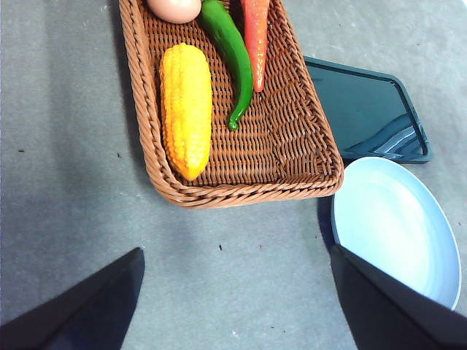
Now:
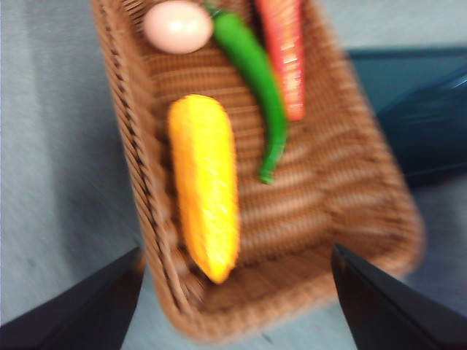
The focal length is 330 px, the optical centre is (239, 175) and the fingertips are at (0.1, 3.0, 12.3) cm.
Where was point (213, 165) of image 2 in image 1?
[197, 92]
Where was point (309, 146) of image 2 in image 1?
[266, 112]
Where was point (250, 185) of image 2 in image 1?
[220, 130]
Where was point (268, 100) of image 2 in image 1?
[239, 69]
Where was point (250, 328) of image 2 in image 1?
[217, 200]
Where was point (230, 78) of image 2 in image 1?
[208, 51]
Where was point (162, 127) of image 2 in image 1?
[153, 68]
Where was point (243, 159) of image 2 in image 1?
[215, 111]
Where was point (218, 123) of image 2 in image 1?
[203, 65]
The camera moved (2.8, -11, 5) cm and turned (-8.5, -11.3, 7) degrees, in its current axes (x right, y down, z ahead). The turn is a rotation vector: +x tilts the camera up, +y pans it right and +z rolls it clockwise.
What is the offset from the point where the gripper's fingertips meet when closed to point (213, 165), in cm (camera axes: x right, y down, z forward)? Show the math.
In image 1: (197, 92)
Lens distortion: small
With the camera's turn undone = (197, 92) rotated by (8.5, 11.3, -7) degrees = (249, 41)
Shift in y = 41 - 165 = -124 px
Pixels from centre = 41 - 175 = -134 px
Depth = (focal length * move down - pixels from centre * move ahead) / shift = (330 * (-11) - (-134) * 5) / (-124) = (-3630 - (-670)) / (-124) = -2960 / (-124) = 23.9 cm
Right of the camera = (x - centre x) * depth / focal length = (213 - 239) * 23.9 / 330 = -1.9 cm
Down from the camera = (y - centre y) * depth / focal length = (165 - 175) * 23.9 / 330 = -0.7 cm
From the fingertips = (right, down, depth) - fingertips = (-1.9, -0.7, 23.9) - (0.1, 3.0, 12.3) = (-2.0, -3.7, 11.6) cm
If I closed now, would that point be between the fingertips? no
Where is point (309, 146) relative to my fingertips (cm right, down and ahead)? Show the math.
In image 1: (266, 112)
Lens distortion: small
With the camera's turn undone = (266, 112) rotated by (8.5, 11.3, -7) degrees = (324, 49)
Shift in y = 49 - 146 = -97 px
Pixels from centre = 49 - 175 = -126 px
Depth = (focal length * move down - pixels from centre * move ahead) / shift = (330 * (-11) - (-126) * 5) / (-97) = (-3630 - (-630)) / (-97) = -3000 / (-97) = 30.9 cm
Right of the camera = (x - centre x) * depth / focal length = (309 - 239) * 30.9 / 330 = 6.6 cm
Down from the camera = (y - centre y) * depth / focal length = (146 - 175) * 30.9 / 330 = -2.7 cm
From the fingertips = (right, down, depth) - fingertips = (6.6, -2.7, 30.9) - (0.1, 3.0, 12.3) = (6.5, -5.7, 18.6) cm
If I closed now, would that point be between the fingertips? no
